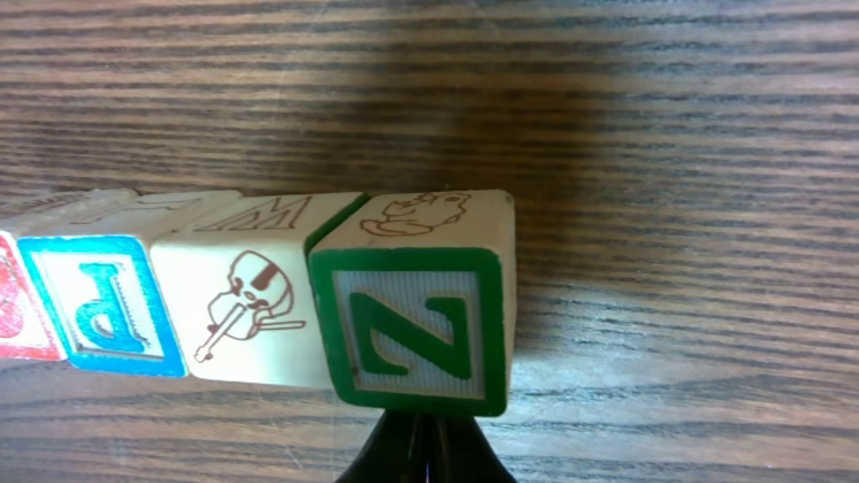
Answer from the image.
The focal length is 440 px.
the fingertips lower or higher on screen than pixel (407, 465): higher
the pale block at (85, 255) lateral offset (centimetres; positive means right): -6.2
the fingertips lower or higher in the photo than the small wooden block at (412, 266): lower
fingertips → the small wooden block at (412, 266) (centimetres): 4.3
